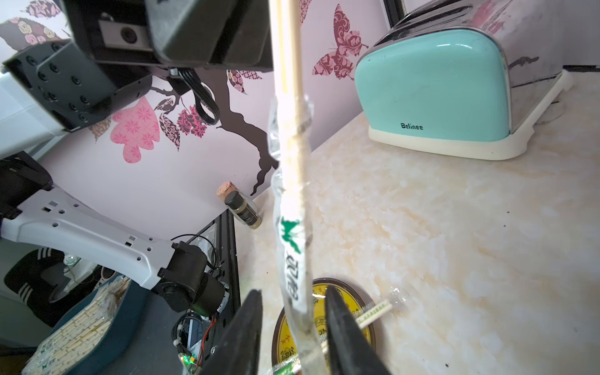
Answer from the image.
Which object lies further away from the lens, the point at column 137, row 151 or the point at column 272, row 306?
point at column 137, row 151
Which object lies further away from the lens, the point at column 488, row 270 or the point at column 330, row 294?
point at column 488, row 270
Which object lies further away from the lens, the point at column 232, row 102 or the point at column 513, row 359?
point at column 232, row 102
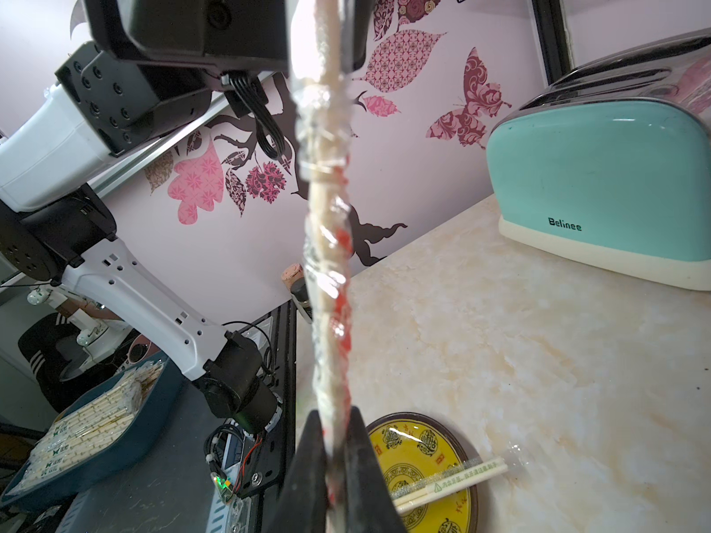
Which object lies further away from the lens, the point at column 118, row 338 or the point at column 397, row 501?
point at column 118, row 338
Which object lies further away from the lens, the point at column 46, row 511 or the point at column 635, row 492?
point at column 46, row 511
Which object lies further away from the lens, the point at column 126, row 90 or the point at column 677, row 235?
point at column 677, row 235
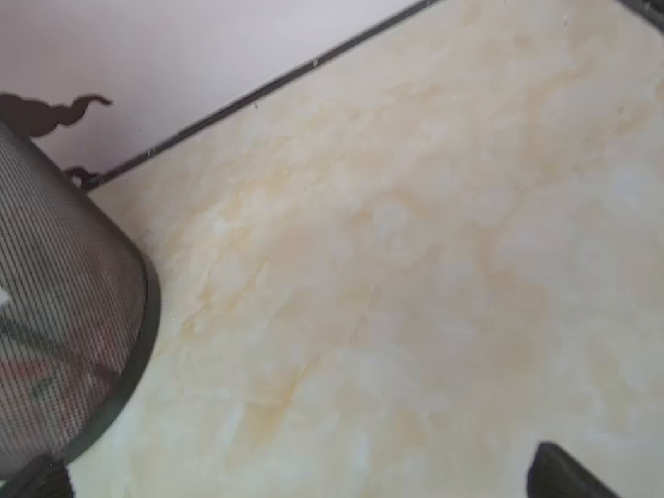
Which object lies further away from the lens, the point at column 605, row 362 or the point at column 564, row 90?
point at column 564, row 90
Which object lies further away from the lens, the point at column 602, row 385 or the point at column 172, row 256?
point at column 172, row 256
Which object lies further away from the lens, the point at column 174, row 236 or the point at column 660, row 75?
point at column 174, row 236
